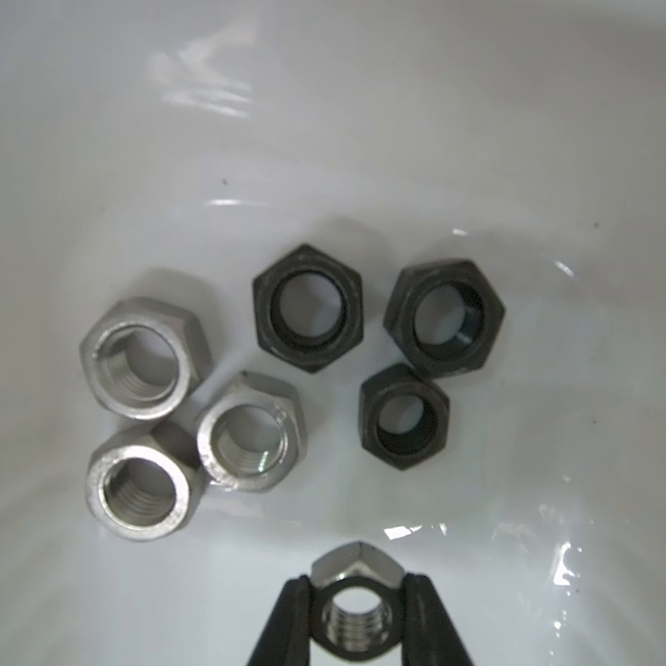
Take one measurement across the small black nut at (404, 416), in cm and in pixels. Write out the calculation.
True size ≈ 2.2 cm
Edges: (359, 416), (449, 416)
Apparent size = 449 − 359 = 90 px
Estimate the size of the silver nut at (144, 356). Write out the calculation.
True size ≈ 2.7 cm
Edges: (99, 402), (189, 312)
Apparent size = √((189 − 99)² + (402 − 312)²) = 127 px
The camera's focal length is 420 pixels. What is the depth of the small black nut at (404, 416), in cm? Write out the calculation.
Distance from the camera = focal length × true size ÷ apparent size = 420 × 2.2 ÷ 90 = 10.3 cm
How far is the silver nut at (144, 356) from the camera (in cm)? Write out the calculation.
Distance from the camera = focal length × true size ÷ apparent size = 420 × 2.7 ÷ 127 = 8.9 cm
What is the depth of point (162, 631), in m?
0.120
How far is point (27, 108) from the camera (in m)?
0.086
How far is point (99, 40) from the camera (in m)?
0.084
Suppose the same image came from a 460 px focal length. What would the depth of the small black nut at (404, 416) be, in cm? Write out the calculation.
Distance from the camera = focal length × true size ÷ apparent size = 460 × 2.2 ÷ 90 = 11.2 cm
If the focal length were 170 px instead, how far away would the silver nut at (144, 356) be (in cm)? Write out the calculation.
Distance from the camera = focal length × true size ÷ apparent size = 170 × 2.7 ÷ 127 = 3.6 cm
